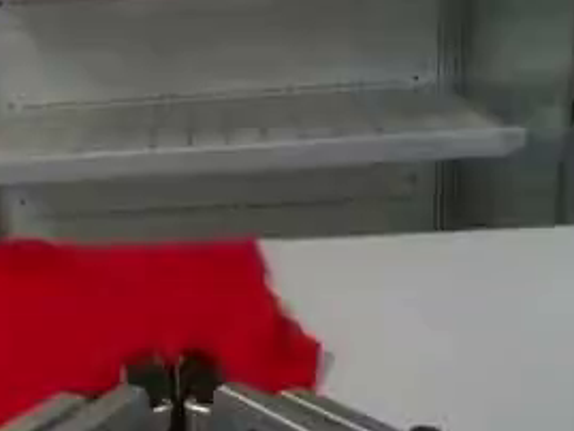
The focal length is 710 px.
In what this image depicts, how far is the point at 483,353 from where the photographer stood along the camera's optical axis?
37.6cm

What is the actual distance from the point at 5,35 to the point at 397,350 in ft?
3.897

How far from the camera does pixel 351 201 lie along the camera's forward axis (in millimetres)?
1442

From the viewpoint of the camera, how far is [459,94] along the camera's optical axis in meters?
1.336

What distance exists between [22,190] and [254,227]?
482mm

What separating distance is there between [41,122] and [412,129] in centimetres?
65.1

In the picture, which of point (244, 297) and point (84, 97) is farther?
point (84, 97)

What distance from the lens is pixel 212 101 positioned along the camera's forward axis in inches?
53.01

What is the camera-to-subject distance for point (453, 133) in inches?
42.92

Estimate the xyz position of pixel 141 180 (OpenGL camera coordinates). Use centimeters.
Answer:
(-29.3, 7.1, -139.6)

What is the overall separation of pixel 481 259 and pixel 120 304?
237 millimetres

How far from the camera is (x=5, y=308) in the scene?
16.49 inches

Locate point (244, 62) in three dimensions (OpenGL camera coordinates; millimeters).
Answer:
(-86, 292, -1370)

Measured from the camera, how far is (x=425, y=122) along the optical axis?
3.805ft

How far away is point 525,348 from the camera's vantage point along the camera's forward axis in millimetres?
382

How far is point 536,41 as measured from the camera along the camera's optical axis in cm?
109.2

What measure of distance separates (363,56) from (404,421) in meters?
1.139

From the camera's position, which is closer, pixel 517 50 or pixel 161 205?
pixel 517 50

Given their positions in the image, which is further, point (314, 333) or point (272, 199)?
point (272, 199)

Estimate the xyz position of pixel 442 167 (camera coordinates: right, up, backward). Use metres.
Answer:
(0.287, 0.091, -1.426)

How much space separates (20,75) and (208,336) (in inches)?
44.18

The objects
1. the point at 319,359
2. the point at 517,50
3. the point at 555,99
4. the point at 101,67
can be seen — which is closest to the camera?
the point at 319,359

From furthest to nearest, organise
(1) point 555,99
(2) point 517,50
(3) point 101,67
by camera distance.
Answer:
(3) point 101,67 > (2) point 517,50 > (1) point 555,99
